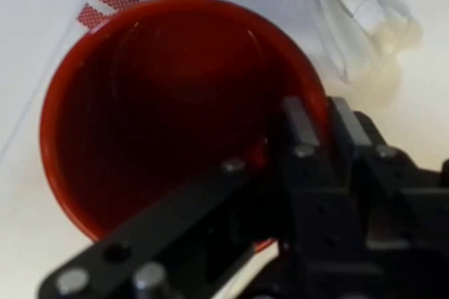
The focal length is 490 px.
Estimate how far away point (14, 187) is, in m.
0.278
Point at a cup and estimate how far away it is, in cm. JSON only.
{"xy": [190, 56], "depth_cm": 21.3}
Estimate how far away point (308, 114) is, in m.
0.156
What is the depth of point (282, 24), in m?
0.243
